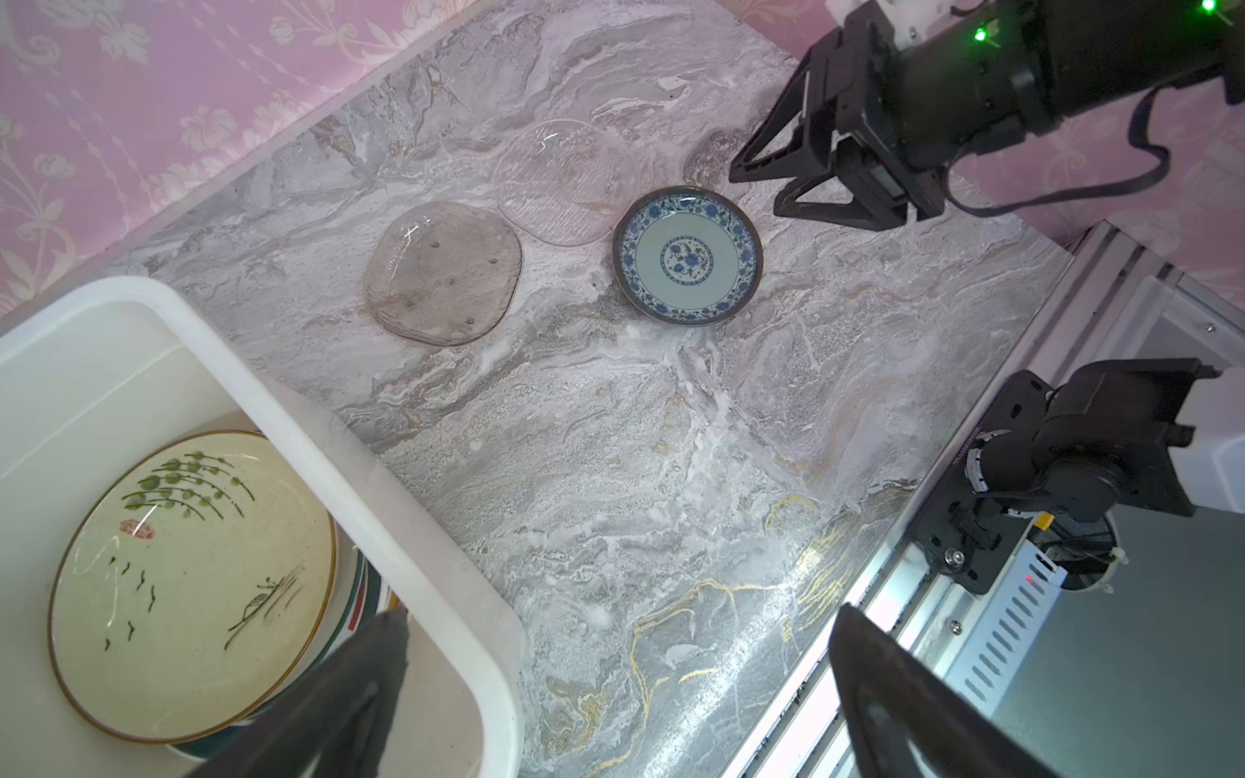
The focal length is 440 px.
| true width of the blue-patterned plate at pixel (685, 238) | 14.9 centimetres. |
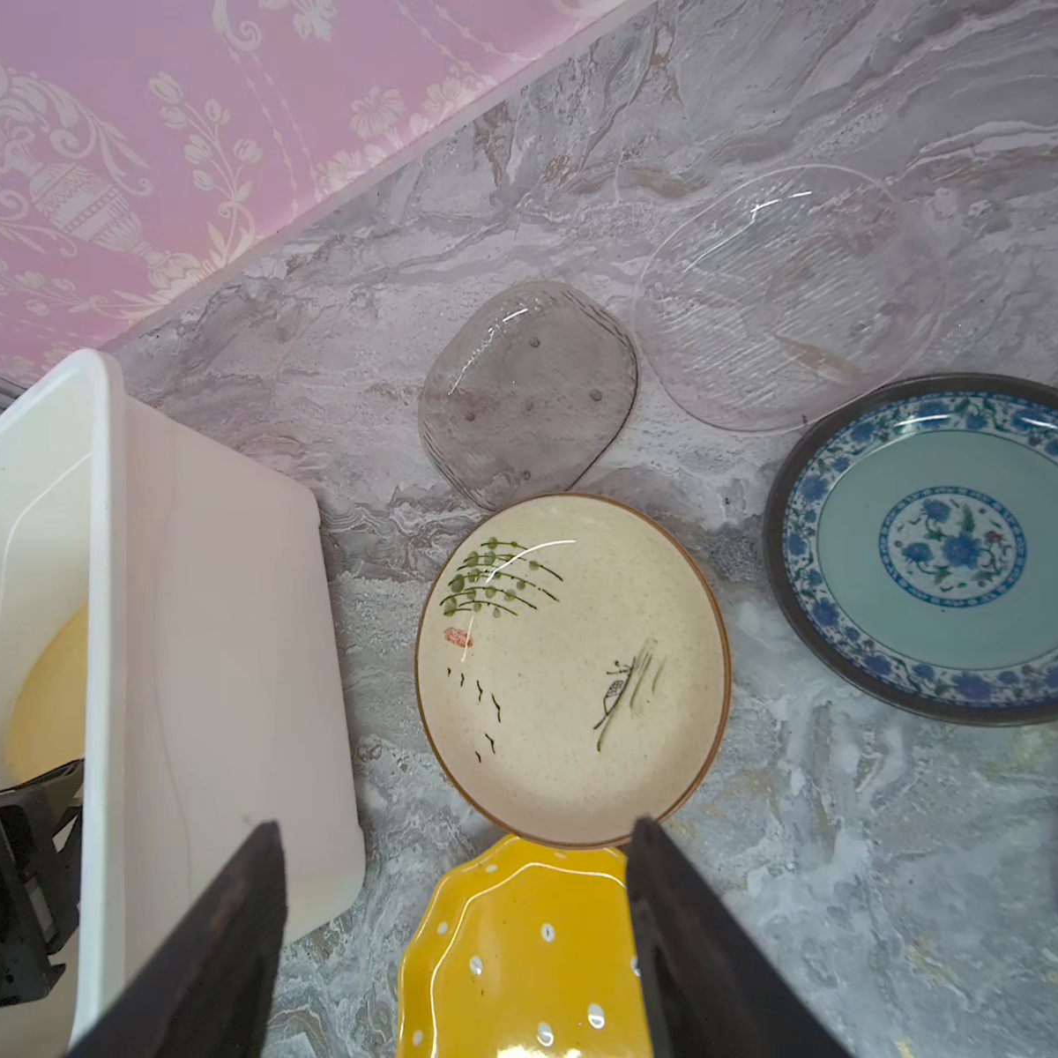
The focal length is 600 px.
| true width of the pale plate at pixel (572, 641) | 17.7 centimetres. |
